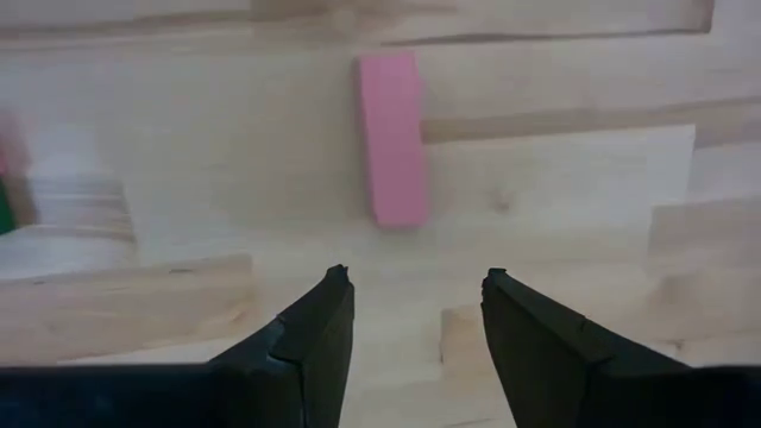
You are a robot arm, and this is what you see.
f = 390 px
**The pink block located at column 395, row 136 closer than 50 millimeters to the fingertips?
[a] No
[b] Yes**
[a]

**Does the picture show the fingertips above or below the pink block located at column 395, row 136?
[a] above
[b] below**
[b]

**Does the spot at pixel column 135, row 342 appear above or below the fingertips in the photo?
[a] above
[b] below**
[b]

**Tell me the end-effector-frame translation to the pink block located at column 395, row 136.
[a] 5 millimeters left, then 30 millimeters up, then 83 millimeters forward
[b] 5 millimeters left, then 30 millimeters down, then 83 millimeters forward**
[a]

